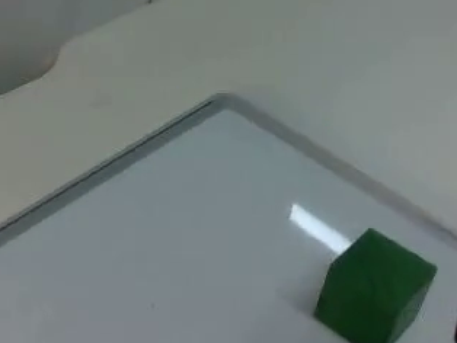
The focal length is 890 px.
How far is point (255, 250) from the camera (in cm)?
62.3
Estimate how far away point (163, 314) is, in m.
0.573
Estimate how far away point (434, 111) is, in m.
0.775
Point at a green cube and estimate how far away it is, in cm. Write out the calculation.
Pixel: (377, 285)
Edges: (344, 337), (401, 246)
Span in the image = sqrt((401 - 344)**2 + (337 - 246)**2) = 107 px
Real span ~ 6.8 cm
Distance = focal length * real span / span in the image = 890 * 6.8 / 107 = 56.6 cm
